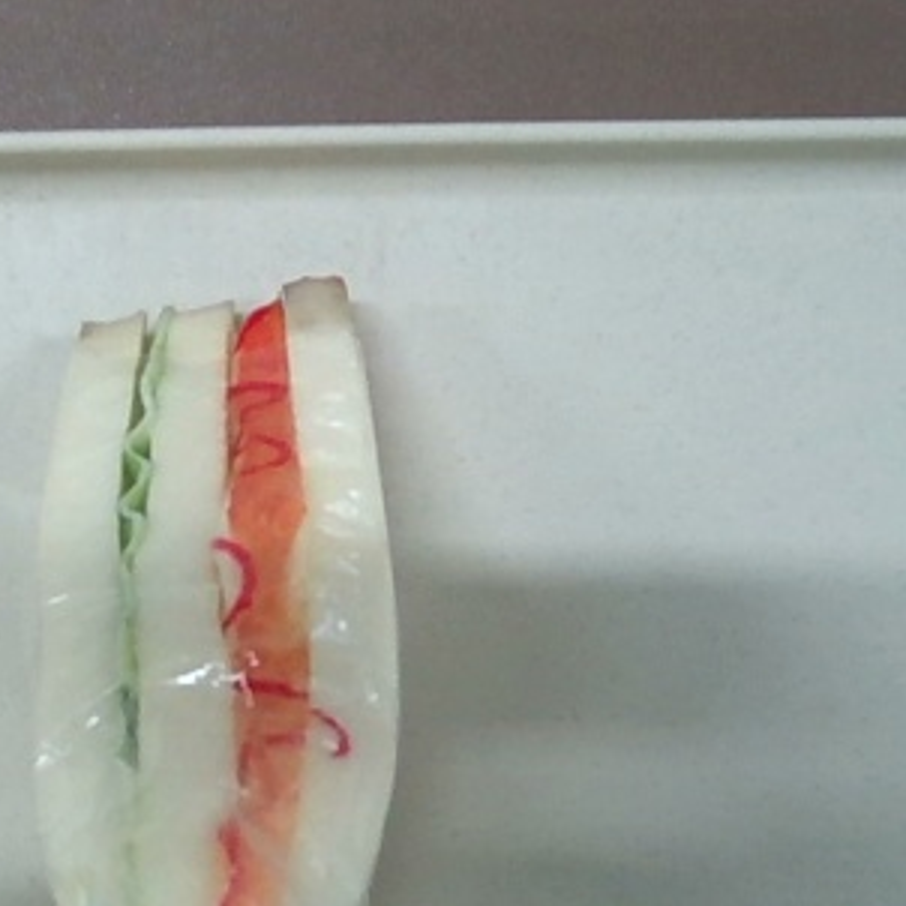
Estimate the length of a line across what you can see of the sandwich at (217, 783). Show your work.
Physical size ≈ 4.3 cm
Endpoints: (34, 783), (391, 783)
Size in the image = 391 − 34 = 357 px
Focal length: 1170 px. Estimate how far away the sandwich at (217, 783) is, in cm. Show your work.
Depth = focal length × physical size / size in the image = 1170 × 4.3 / 357 = 14.1 cm
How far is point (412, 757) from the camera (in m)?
0.223
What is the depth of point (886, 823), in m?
0.223
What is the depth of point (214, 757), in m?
0.138
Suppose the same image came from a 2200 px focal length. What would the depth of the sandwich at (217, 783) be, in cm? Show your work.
Depth = focal length × physical size / size in the image = 2200 × 4.3 / 357 = 26.5 cm
